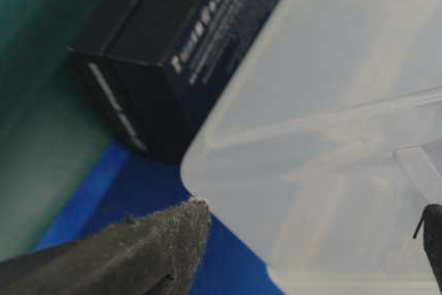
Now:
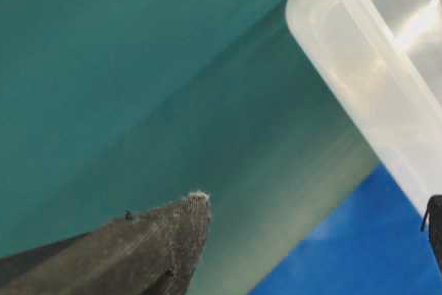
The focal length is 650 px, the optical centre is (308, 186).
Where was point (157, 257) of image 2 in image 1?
on the gripper
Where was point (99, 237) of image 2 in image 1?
on the gripper
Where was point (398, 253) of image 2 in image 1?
hidden
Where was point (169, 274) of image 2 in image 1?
on the gripper
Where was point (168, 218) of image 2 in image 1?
on the gripper
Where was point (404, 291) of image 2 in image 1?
out of view
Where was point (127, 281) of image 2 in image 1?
on the gripper
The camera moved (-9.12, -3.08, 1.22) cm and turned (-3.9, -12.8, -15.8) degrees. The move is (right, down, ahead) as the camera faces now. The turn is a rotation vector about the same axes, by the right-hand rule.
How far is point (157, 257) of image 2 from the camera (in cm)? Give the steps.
Same point in image 1: it moves with the camera, so can't triangulate
Depth ≈ 13.1 cm
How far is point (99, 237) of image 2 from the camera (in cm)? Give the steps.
Same point in image 1: it moves with the camera, so can't triangulate
Depth ≈ 12.5 cm
